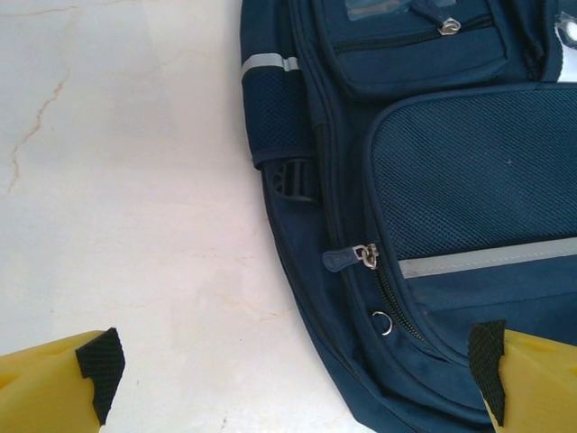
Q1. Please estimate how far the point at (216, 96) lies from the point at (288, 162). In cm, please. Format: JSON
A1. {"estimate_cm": 9.3}

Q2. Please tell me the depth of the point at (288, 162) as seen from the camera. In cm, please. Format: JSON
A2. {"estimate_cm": 26.0}

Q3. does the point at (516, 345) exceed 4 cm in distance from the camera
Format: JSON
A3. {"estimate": true}

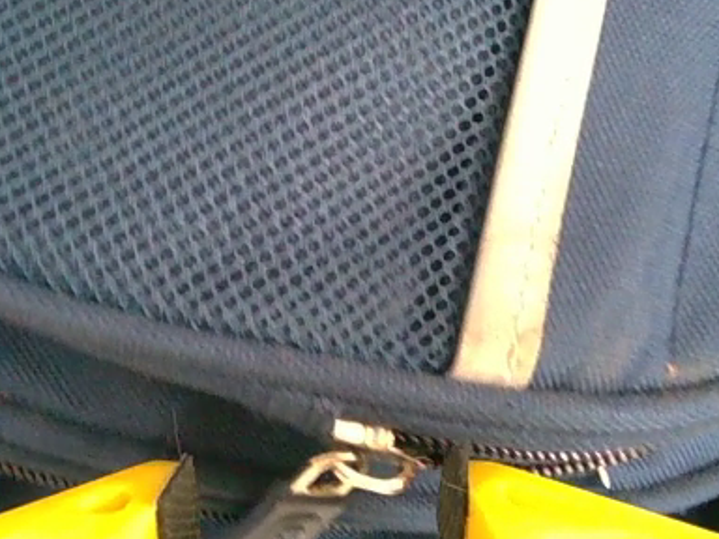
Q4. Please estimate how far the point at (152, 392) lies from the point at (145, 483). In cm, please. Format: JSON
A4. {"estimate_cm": 1.3}

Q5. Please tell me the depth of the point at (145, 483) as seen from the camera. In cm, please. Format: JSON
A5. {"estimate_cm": 8.3}

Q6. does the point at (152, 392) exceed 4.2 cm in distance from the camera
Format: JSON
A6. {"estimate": true}

